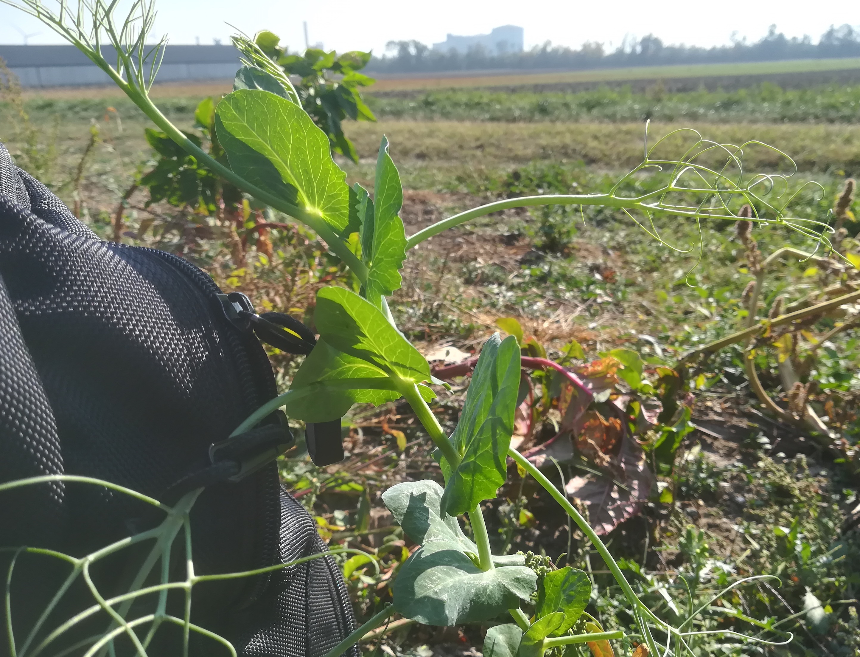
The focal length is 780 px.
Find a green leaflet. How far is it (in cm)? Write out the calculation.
Location: (485, 428)
Edge pixels: (464, 512), (507, 336)
Size in pixels = √((507 − 464)² + (512 − 336)²) = 181 px
True size ≈ 5.6 cm
Depth = focal length × true size / size in pixels = 780 × 5.6 / 181 = 24.1 cm
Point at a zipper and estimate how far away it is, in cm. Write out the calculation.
Location: (252, 399)
Edge pixels: (190, 263), (267, 585)
Size in pixels = √((267 − 190)² + (585 − 263)²) = 331 px
True size ≈ 12.0 cm
Depth = focal length × true size / size in pixels = 780 × 12.0 / 331 = 28.3 cm
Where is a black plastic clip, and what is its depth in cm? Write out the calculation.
Location: (268, 325)
Edge pixels: (217, 298), (313, 347)
Size in pixels = √((313 − 217)² + (347 − 298)²) = 108 px
True size ≈ 3.9 cm
Depth = focal length × true size / size in pixels = 780 × 3.9 / 108 = 28.2 cm
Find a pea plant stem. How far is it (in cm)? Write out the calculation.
Location: (556, 201)
Edge pixels: (406, 242), (736, 219)
Size in pixels = √((736 − 406)² + (242 − 219)²) = 331 px
True size ≈ 12.0 cm
Depth = focal length × true size / size in pixels = 780 × 12.0 / 331 = 28.3 cm
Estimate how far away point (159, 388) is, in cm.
25.8
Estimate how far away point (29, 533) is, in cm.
22.4
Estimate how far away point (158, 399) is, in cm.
25.9
